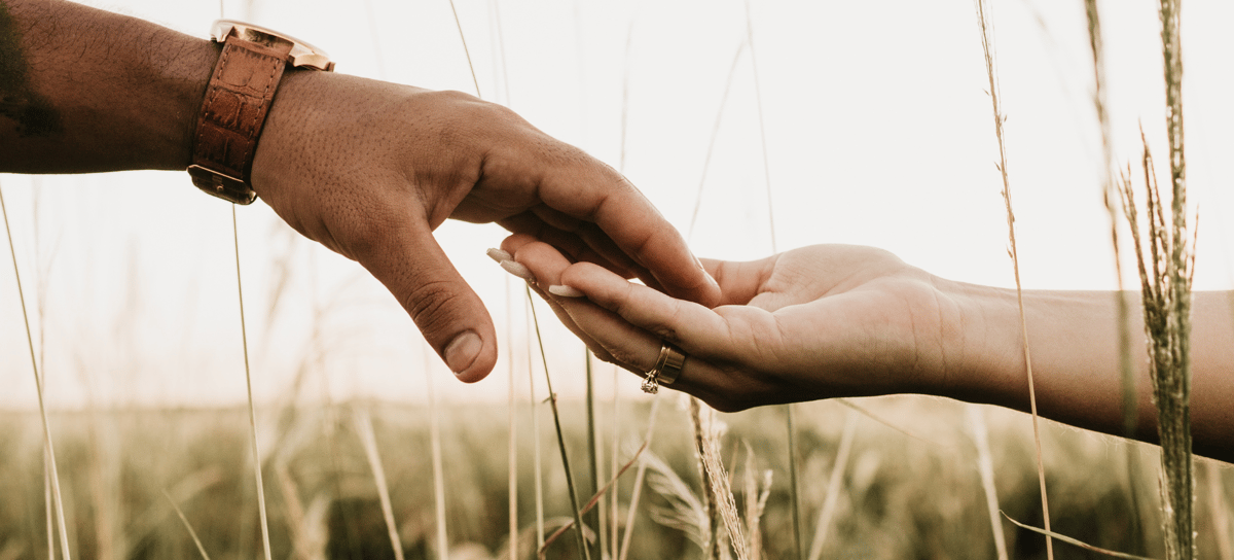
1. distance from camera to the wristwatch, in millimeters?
274 mm
